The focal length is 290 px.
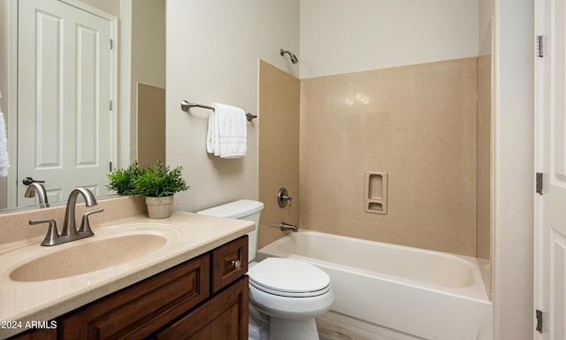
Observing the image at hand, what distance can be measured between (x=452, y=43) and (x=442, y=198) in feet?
3.77

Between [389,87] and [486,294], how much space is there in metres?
1.57

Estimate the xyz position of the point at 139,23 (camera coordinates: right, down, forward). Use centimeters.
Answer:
(-65, -66, 131)

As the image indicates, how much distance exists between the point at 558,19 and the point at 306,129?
1.83 meters

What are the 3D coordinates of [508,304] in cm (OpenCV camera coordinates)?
(107, 64, 137)

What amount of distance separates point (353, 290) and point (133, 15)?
189 cm

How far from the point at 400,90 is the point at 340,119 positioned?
528 mm

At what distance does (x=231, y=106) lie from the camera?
69.9 inches

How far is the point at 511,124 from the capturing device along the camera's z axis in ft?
4.45

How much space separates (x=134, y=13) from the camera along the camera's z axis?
128 cm

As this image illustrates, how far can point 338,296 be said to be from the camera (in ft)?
6.08

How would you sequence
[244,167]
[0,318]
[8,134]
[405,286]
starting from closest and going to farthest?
1. [0,318]
2. [8,134]
3. [405,286]
4. [244,167]

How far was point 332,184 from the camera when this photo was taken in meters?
2.60

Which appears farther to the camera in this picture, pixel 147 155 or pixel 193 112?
pixel 193 112

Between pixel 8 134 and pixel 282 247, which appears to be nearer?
pixel 8 134

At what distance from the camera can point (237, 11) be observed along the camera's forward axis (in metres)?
1.92

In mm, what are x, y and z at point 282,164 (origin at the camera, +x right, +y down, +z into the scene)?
(-4, -49, 2475)

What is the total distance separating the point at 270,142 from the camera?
230 cm

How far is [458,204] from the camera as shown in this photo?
83.7 inches

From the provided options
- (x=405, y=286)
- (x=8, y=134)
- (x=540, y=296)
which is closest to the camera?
(x=8, y=134)

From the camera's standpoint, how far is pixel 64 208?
1015 millimetres

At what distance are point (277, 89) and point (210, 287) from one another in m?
1.78

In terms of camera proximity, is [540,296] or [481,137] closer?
[540,296]
